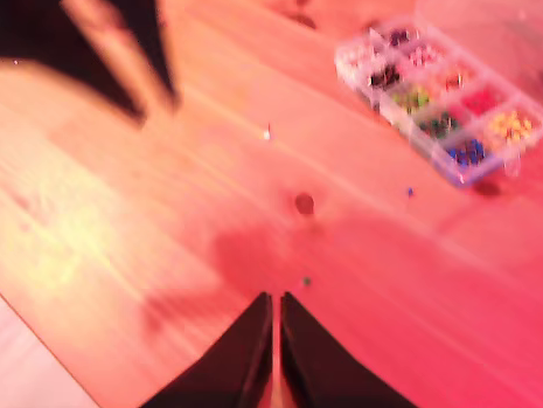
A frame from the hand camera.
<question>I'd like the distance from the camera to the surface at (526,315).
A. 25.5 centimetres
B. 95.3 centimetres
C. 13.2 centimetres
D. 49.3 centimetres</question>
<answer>A</answer>
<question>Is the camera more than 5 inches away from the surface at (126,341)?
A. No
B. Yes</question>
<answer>B</answer>
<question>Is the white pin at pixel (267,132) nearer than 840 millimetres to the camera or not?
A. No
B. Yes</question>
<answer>B</answer>
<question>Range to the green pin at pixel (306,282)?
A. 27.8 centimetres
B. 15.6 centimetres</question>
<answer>A</answer>
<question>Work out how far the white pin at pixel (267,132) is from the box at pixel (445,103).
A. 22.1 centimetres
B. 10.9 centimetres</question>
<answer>B</answer>
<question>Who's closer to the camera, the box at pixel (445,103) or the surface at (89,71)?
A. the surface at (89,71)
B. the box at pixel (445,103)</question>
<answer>A</answer>
